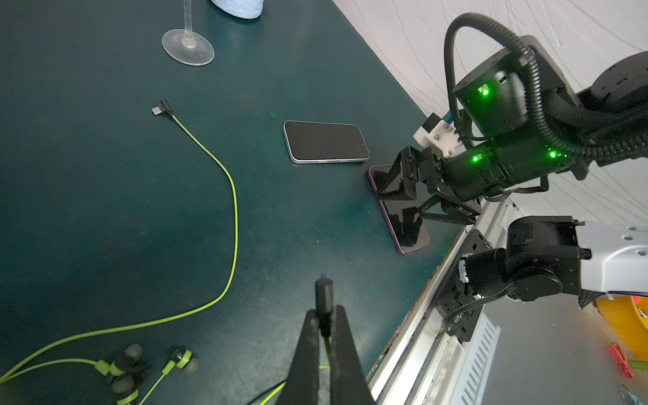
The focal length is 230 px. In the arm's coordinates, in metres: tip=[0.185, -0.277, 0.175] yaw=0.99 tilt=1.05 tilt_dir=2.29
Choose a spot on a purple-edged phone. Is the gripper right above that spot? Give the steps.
Purple-edged phone: at (410, 235)
Where the gripper would land: (250, 330)
Offset right in the image ≈ 0.234 m
Offset up in the image ≈ 0.125 m
Image right, in the arm's axes = (cos(yaw), sin(yaw)) = (cos(0.99), sin(0.99)) = (0.549, 0.836)
Image up, in the arm's axes = (-sin(yaw), cos(yaw)) = (-0.836, 0.549)
Move = offset right × image right + offset up × image up = 0.234 × (0.549, 0.836) + 0.125 × (-0.836, 0.549) = (0.024, 0.264) m
Target = tip + move = (0.185, -0.277) + (0.024, 0.264) = (0.209, -0.013) m
Length of the move = √(0.024² + 0.264²) = 0.265 m
Lined up (within 0.02 m)? 0.265 ≥ 0.02, so no
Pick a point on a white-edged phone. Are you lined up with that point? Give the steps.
White-edged phone: at (318, 142)
Where the gripper would land: (250, 330)
Offset right in the image ≈ 0.072 m
Offset up in the image ≈ 0.249 m
Image right, in the arm's axes = (cos(yaw), sin(yaw)) = (cos(0.99), sin(0.99)) = (0.549, 0.836)
Image up, in the arm's axes = (-sin(yaw), cos(yaw)) = (-0.836, 0.549)
Move = offset right × image right + offset up × image up = 0.072 × (0.549, 0.836) + 0.249 × (-0.836, 0.549) = (-0.169, 0.197) m
Target = tip + move = (0.185, -0.277) + (-0.169, 0.197) = (0.016, -0.080) m
Length of the move = √((-0.169)² + 0.197²) = 0.260 m
Lined up (within 0.02 m)? 0.260 ≥ 0.02, so no
